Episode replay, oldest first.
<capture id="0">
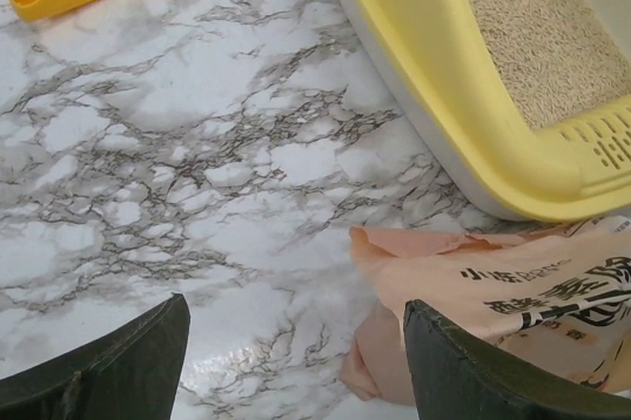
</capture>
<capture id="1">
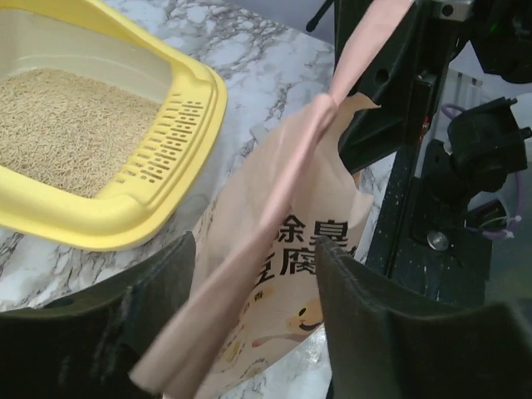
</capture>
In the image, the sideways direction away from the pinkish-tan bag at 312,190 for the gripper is left.
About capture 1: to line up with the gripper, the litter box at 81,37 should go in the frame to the right.
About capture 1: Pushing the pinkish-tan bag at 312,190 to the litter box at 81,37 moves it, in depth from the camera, farther
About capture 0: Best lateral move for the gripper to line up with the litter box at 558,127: right.
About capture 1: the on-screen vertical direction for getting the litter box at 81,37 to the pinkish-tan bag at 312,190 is down
